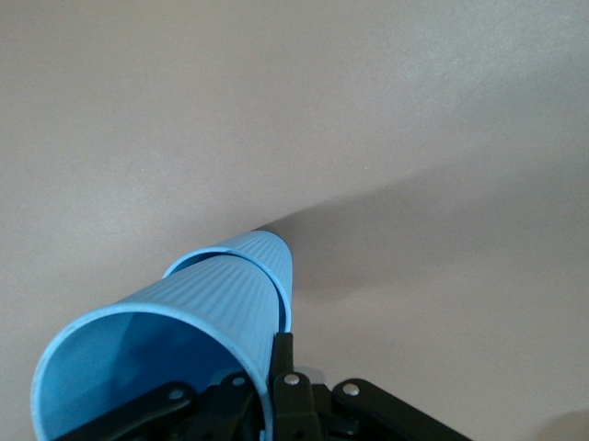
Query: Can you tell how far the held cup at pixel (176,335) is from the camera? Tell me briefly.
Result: The depth is 189 millimetres.
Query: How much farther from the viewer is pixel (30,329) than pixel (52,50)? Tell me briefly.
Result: That's about 67 millimetres.
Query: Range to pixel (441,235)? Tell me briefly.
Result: I'd estimate 287 millimetres.
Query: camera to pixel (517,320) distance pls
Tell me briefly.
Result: Pixel (517,320) sits about 294 millimetres away.
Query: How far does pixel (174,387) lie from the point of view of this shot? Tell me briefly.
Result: Depth: 111 millimetres.
